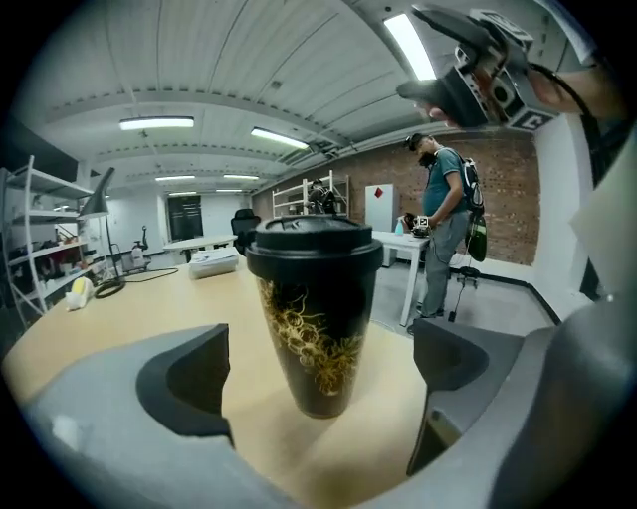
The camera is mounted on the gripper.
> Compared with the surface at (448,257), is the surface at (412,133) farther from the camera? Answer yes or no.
yes
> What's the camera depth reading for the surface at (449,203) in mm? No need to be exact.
roughly 710 millimeters
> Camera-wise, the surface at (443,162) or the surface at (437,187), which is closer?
the surface at (443,162)
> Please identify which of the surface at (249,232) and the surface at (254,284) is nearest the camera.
the surface at (254,284)
